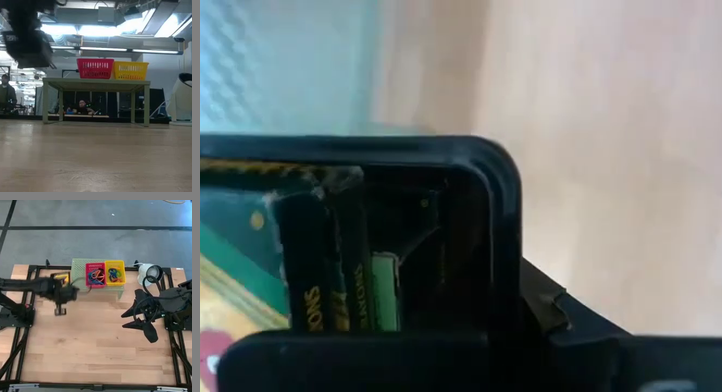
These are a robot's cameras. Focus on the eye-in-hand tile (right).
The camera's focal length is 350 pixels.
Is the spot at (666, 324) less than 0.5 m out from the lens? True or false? true
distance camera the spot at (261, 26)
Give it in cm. It's 33.7 cm away.
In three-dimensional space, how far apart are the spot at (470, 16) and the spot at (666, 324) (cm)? Around 29.0 cm, point to point.
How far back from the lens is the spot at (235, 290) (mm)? 76 mm from the camera.
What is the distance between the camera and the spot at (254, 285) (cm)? I'd say 7.5 cm.
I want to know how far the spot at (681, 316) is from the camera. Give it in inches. It's about 10.6 in away.
